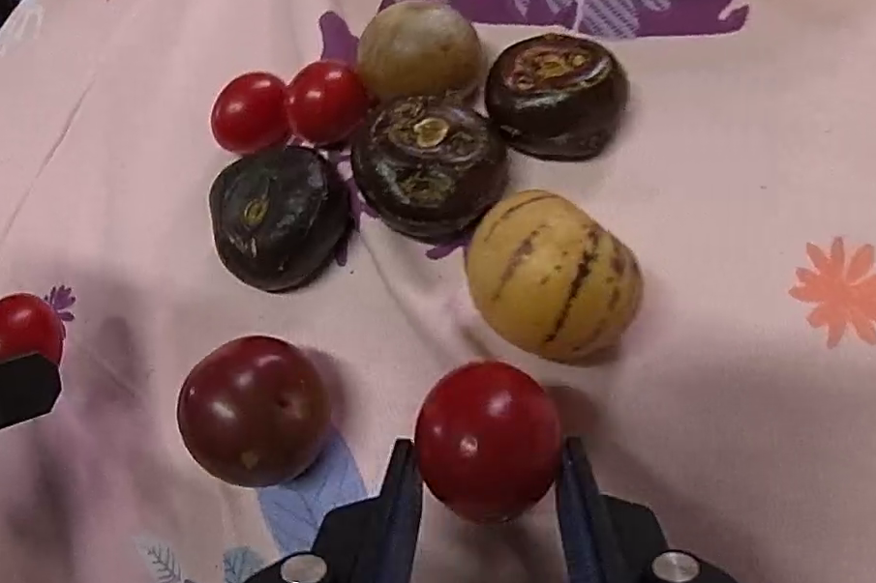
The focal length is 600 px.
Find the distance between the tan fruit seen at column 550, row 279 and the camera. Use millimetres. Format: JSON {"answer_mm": 123}
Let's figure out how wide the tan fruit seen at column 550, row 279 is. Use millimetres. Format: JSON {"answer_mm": 40}
